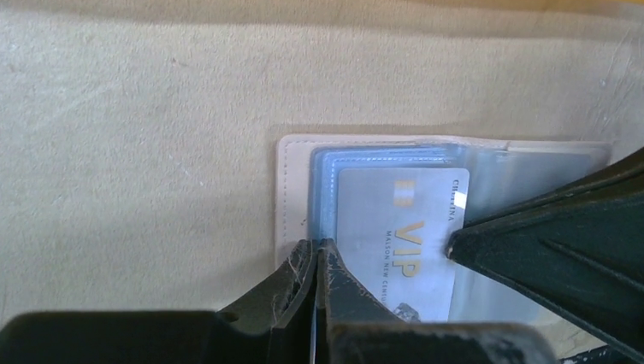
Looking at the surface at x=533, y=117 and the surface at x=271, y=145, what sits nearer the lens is the surface at x=271, y=145.
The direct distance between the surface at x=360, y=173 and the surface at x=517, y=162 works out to 8 centimetres.
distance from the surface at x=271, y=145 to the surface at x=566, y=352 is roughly 24 centimetres
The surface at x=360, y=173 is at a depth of 16 centimetres.
